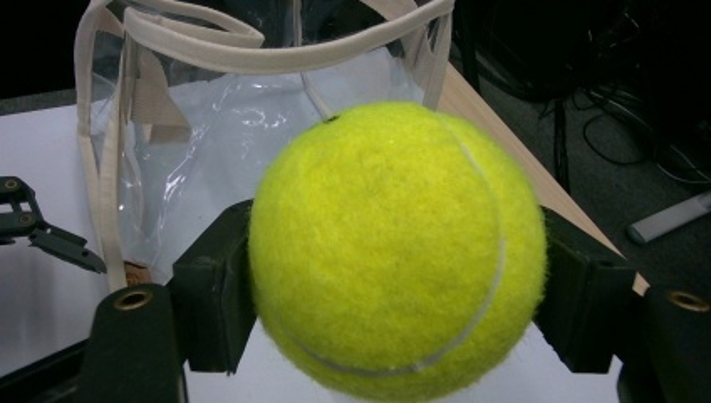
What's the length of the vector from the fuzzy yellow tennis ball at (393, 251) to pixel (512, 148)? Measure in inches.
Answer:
about 17.8 inches
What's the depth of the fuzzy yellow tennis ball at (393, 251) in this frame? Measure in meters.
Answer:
about 0.063 meters
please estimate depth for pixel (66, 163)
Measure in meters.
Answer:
about 0.341 meters
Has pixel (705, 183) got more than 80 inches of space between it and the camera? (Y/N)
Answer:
N
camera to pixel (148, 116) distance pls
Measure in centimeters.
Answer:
about 21.4 centimeters
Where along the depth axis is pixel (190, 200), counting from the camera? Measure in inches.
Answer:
about 13.3 inches
